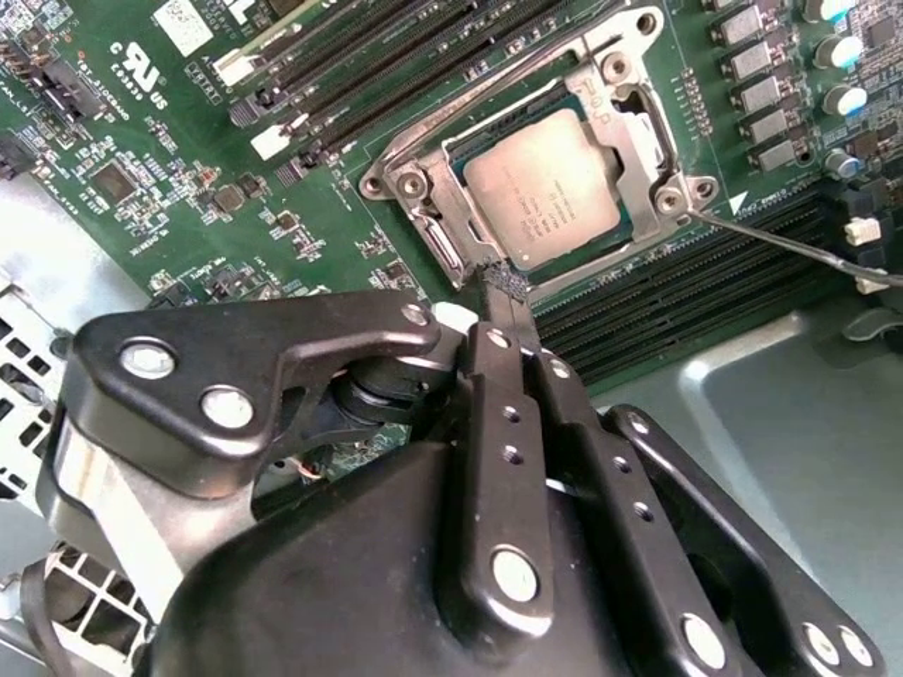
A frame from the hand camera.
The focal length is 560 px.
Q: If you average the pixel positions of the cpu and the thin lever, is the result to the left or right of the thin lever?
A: Left
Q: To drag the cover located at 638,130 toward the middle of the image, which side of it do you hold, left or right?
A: Left
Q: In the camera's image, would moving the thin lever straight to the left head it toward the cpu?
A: Yes
